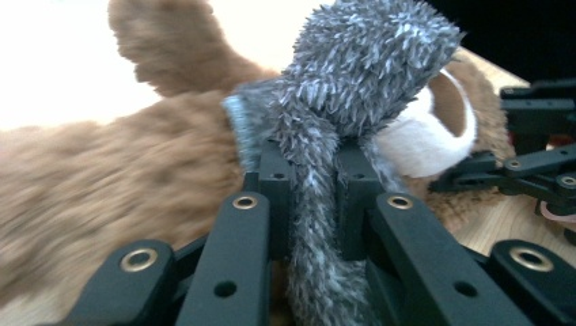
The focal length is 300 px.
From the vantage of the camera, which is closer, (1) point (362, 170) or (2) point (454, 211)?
(1) point (362, 170)

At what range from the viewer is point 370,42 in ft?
0.303

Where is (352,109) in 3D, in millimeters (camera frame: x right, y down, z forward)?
(21, -18, 97)

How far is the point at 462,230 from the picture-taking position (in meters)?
0.217

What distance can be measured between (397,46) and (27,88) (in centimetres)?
31.5

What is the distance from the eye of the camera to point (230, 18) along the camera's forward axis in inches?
14.47

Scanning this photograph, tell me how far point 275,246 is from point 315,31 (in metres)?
0.071

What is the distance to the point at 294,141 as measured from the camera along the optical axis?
9.4 centimetres

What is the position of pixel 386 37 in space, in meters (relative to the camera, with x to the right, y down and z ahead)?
(0.031, -0.039, 0.092)

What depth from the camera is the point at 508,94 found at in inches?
7.66

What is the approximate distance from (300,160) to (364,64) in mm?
37

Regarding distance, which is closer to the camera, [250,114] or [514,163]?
[250,114]

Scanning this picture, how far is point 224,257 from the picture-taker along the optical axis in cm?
5.9

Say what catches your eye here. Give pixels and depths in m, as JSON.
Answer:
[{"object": "grey fuzzy scarf", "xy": [367, 61], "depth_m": 0.093}]

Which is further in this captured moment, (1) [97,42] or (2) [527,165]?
(1) [97,42]

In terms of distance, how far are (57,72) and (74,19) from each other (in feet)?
0.326

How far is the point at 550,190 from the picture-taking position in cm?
15.4

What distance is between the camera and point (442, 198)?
0.179 meters
